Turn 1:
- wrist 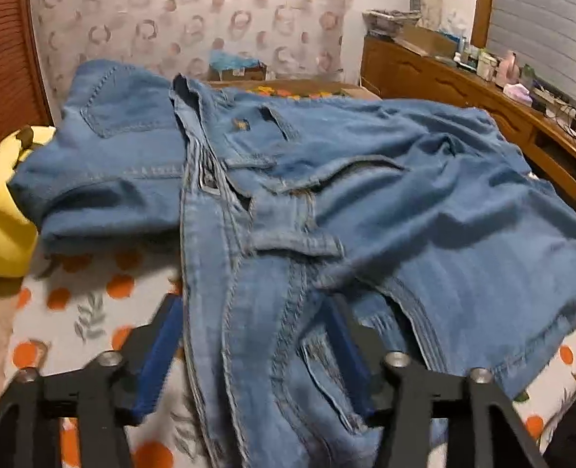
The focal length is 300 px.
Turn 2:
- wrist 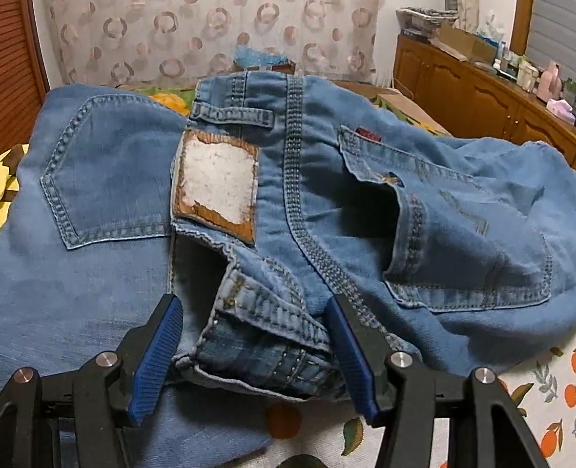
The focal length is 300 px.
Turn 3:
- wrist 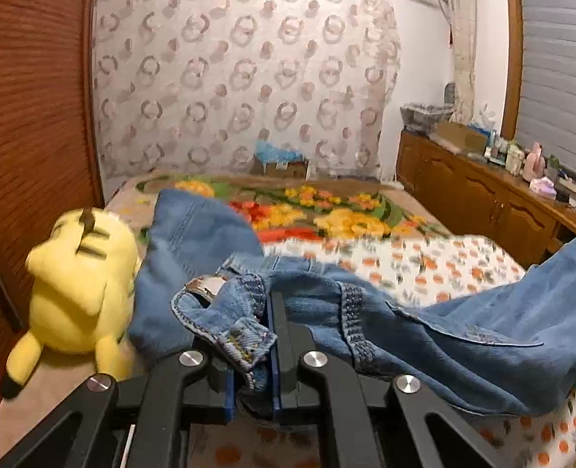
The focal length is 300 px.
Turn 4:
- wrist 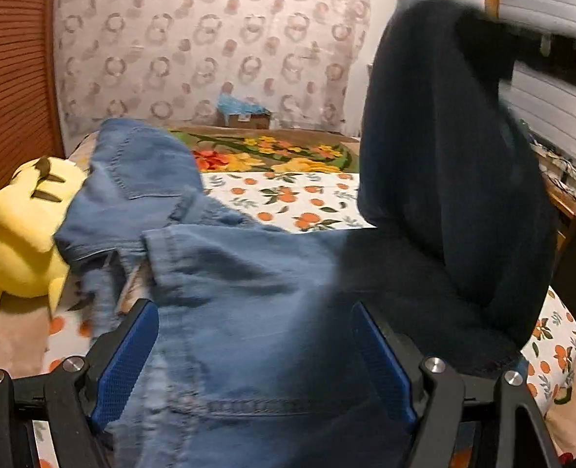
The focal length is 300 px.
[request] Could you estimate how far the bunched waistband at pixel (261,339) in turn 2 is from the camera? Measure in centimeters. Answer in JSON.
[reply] {"value_cm": 9}
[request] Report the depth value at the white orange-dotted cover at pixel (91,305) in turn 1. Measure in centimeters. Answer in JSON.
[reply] {"value_cm": 16}
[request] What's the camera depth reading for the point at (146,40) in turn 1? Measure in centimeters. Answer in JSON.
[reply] {"value_cm": 146}
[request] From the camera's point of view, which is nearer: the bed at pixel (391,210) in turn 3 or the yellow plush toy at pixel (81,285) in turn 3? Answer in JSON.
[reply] {"value": "yellow plush toy"}
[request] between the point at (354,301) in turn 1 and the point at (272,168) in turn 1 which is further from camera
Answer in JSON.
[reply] {"value": "point at (272,168) in turn 1"}
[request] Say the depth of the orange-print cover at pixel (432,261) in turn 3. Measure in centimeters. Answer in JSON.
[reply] {"value_cm": 48}
